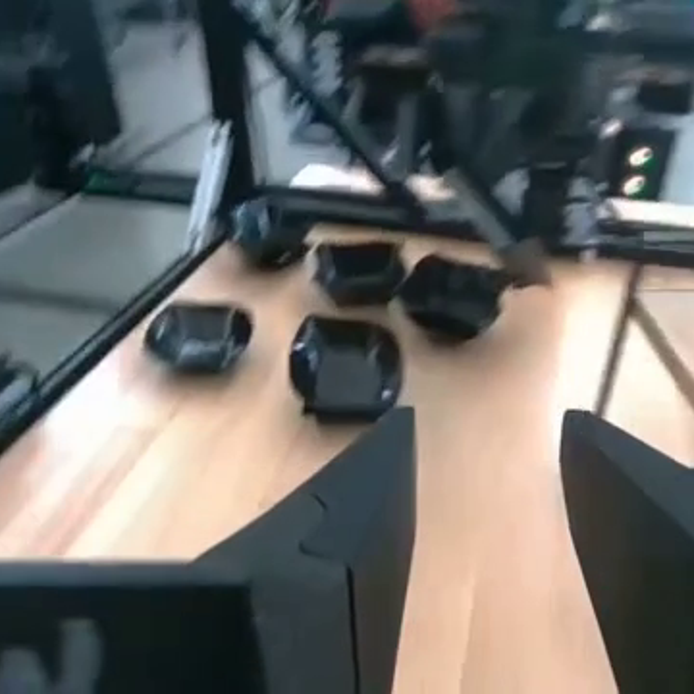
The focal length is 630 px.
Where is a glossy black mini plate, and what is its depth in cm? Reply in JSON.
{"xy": [344, 349], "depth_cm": 52.9}
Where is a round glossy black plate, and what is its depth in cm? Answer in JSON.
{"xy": [361, 270], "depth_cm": 67.9}
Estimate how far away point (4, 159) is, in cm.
304.2
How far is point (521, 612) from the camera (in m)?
0.369
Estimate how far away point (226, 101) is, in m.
0.785
